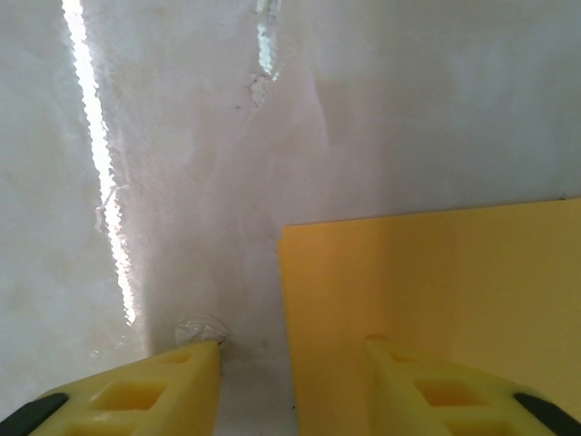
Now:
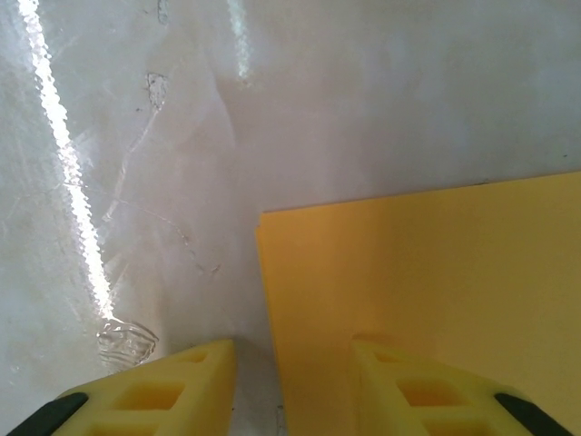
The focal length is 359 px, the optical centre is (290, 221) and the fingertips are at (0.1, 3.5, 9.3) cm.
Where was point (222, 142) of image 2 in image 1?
[316, 144]
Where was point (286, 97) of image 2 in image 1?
[382, 104]
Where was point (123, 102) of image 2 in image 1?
[223, 99]
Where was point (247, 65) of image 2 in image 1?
[348, 70]
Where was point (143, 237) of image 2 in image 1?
[228, 233]
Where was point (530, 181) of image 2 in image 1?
out of view
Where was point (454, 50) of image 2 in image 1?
[550, 63]
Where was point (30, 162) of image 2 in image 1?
[129, 153]
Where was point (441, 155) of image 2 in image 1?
[525, 170]
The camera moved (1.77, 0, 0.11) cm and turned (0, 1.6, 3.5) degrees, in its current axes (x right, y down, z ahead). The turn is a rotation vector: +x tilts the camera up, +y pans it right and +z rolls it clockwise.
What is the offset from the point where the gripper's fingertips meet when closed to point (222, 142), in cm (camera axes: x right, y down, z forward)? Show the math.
Match in image 1: (316, 144)
Lens distortion: small
With the camera's turn undone = (316, 144) rotated by (0, -1.6, -3.5) degrees = (301, 143)
Disparity in x = 301 - 222 = 79 px
Pixels from centre = 301 - 290 = 11 px
Depth = (focal length · move right - pixels from centre · move ahead) / disparity = (359 · 1.77 - 11 · 0.11) / 79 = (635.43 - 1.21) / 79 = 634.22 / 79 = 8.0 cm
Right of the camera = (x - centre x) · depth / focal length = (222 - 290) · 8.0 / 359 = -1.5 cm
Down from the camera = (y - centre y) · depth / focal length = (142 - 221) · 8.0 / 359 = -1.8 cm
From the fingertips = (right, down, depth) - fingertips = (-1.5, -1.8, 8.0) - (0.1, 3.5, 9.3) = (-1.6, -5.3, -1.3) cm
Between the fingers? no
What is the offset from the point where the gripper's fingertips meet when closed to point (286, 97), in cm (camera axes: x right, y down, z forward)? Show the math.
Match in image 1: (382, 104)
Lens distortion: small
With the camera's turn undone = (382, 104) rotated by (0, -1.6, -3.5) degrees = (364, 100)
Disparity in x = 364 - 286 = 78 px
Pixels from centre = 364 - 290 = 74 px
Depth = (focal length · move right - pixels from centre · move ahead) / disparity = (359 · 1.77 - 74 · 0.11) / 78 = (635.43 - 8.14) / 78 = 627.29 / 78 = 8.0 cm
Right of the camera = (x - centre x) · depth / focal length = (286 - 290) · 8.0 / 359 = -0.1 cm
Down from the camera = (y - centre y) · depth / focal length = (97 - 221) · 8.0 / 359 = -2.8 cm
From the fingertips = (right, down, depth) - fingertips = (-0.1, -2.8, 8.0) - (0.1, 3.5, 9.3) = (-0.2, -6.3, -1.3) cm
Between the fingers? no
